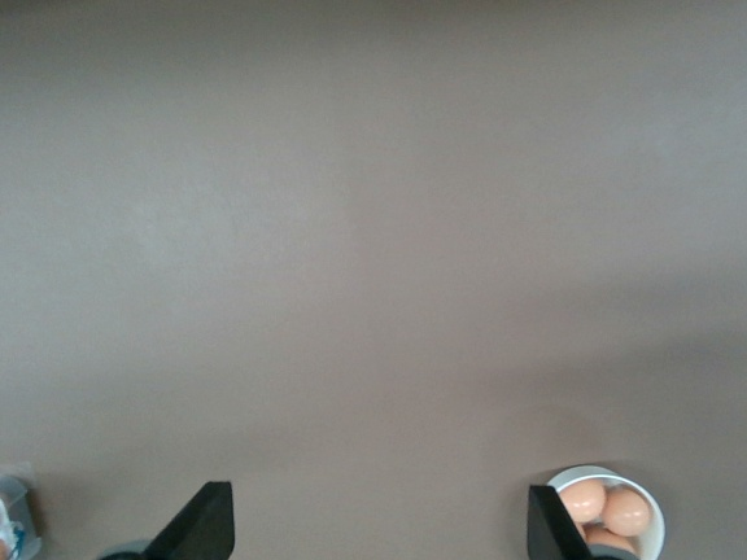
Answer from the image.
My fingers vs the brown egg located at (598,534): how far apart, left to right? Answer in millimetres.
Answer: About 182 millimetres right, I think.
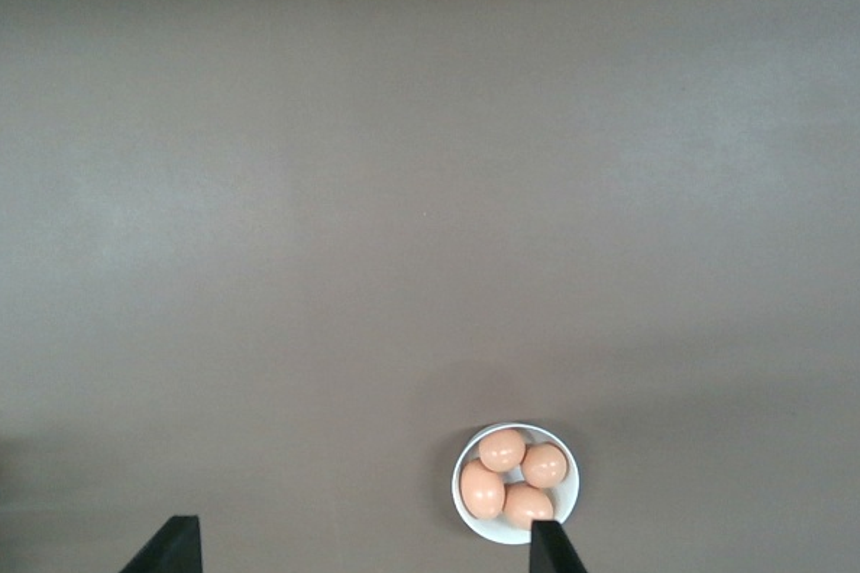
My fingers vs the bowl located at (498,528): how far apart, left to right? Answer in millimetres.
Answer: About 101 millimetres right, I think.
